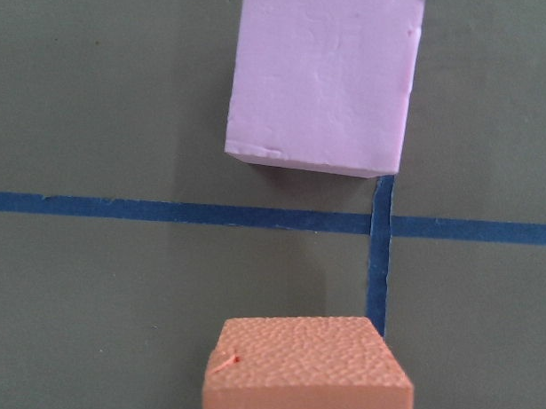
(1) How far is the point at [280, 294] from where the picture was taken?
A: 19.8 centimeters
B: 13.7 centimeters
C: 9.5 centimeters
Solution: A
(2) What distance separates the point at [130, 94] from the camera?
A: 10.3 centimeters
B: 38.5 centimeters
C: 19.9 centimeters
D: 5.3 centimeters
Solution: C
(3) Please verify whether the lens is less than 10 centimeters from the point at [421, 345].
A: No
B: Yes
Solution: A
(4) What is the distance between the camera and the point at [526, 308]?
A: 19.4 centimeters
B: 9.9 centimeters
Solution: A
